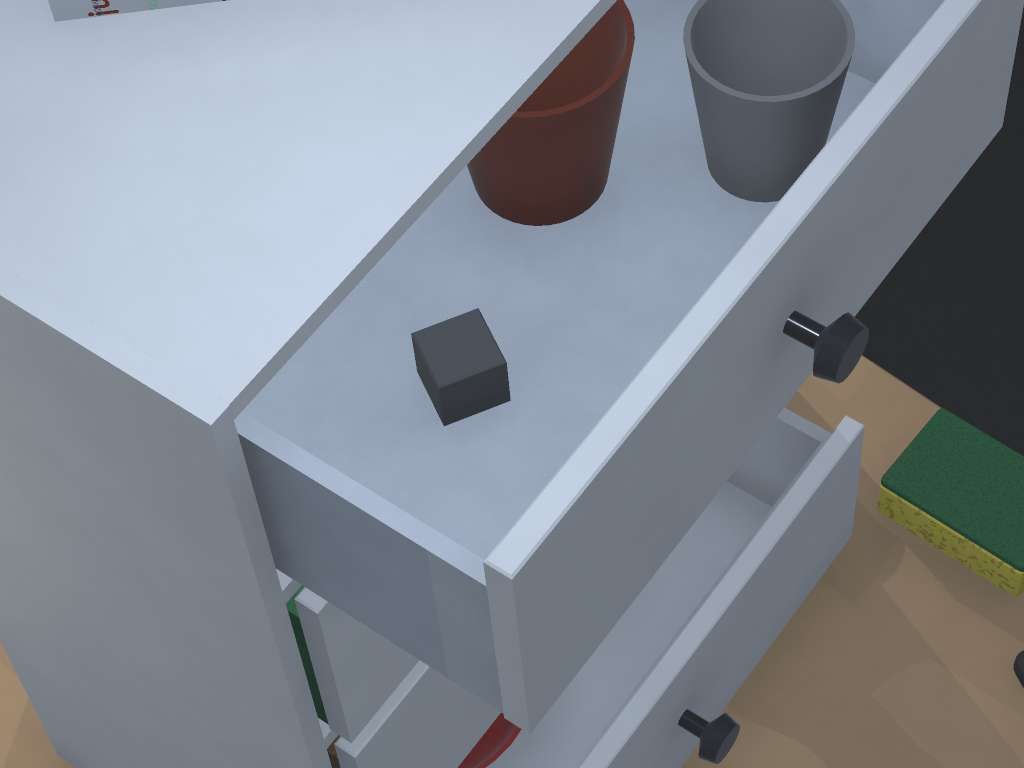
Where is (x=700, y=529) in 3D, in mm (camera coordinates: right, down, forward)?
(110, 85, 1406)

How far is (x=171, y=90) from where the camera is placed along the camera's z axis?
0.911m

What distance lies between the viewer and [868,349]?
2.539 meters

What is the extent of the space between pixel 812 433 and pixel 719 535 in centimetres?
10.9

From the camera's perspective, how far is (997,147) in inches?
105.47

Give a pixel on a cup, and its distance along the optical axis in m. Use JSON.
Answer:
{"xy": [766, 63], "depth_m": 1.030}

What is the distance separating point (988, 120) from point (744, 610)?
351 millimetres

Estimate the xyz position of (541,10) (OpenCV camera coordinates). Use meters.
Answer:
(0.011, -0.143, 0.923)

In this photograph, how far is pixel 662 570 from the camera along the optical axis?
1.392 meters

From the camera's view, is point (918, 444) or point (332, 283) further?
point (918, 444)

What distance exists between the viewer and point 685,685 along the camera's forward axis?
4.092 ft

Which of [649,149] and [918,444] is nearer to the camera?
[649,149]

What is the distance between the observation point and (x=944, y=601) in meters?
1.385

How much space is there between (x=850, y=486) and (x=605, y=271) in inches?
14.63

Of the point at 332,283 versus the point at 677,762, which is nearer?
the point at 332,283

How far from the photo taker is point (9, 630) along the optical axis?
121.8 cm

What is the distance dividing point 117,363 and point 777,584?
0.557 metres

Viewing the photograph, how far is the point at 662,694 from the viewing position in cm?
121.8
